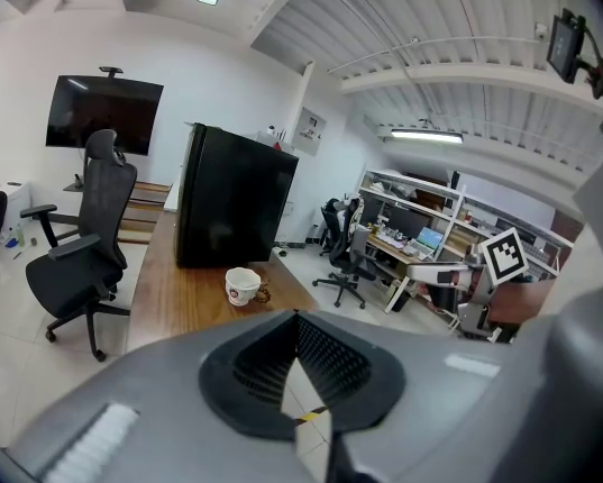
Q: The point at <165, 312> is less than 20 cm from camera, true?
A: No
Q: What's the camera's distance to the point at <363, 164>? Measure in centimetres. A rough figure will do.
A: Around 328 cm
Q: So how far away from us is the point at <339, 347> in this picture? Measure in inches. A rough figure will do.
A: Around 3 in
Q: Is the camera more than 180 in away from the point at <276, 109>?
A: No
